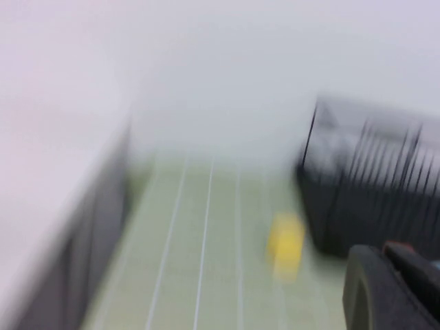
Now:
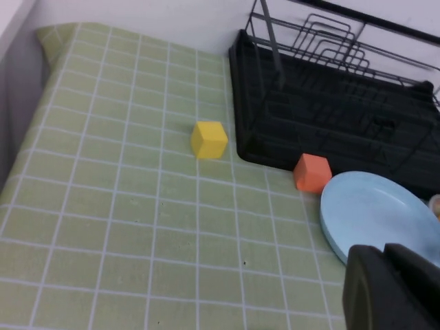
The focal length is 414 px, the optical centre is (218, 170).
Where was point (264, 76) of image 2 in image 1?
[329, 185]
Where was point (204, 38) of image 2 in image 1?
[268, 159]
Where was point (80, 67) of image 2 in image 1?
[162, 183]
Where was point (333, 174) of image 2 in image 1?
hidden
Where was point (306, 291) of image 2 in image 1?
out of view
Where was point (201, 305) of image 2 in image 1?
out of view
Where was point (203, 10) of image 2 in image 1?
[266, 135]
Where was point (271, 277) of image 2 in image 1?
out of view
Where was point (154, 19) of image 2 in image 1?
[223, 146]
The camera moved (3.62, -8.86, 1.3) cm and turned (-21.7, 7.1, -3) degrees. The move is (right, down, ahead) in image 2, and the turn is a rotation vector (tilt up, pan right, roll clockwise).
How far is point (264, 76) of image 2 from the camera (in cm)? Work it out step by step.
Match in image 1: (329, 185)
Lens distortion: small
Corrected for the turn = (329, 185) rotated by (21.7, -7.1, 3) degrees = (283, 29)
Parallax in y = 29 - 76 = -47 px
Pixels from centre = 29 - 170 = -141 px
Depth = (focal length * move down - pixels from centre * move ahead) / parallax = (414 * (-8.86) - (-141) * 1.3) / (-47) = (-3668.04 - (-183.3)) / (-47) = -3484.74 / (-47) = 74.1 cm
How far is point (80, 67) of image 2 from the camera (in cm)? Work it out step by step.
Match in image 1: (162, 183)
Lens distortion: small
Corrected for the turn = (162, 183) rotated by (21.7, -7.1, 3) degrees = (106, 13)
Parallax in y = 13 - 67 = -54 px
Pixels from centre = 13 - 170 = -157 px
Depth = (focal length * move down - pixels from centre * move ahead) / parallax = (414 * (-8.86) - (-157) * 1.3) / (-54) = (-3668.04 - (-204.1)) / (-54) = -3463.94 / (-54) = 64.1 cm
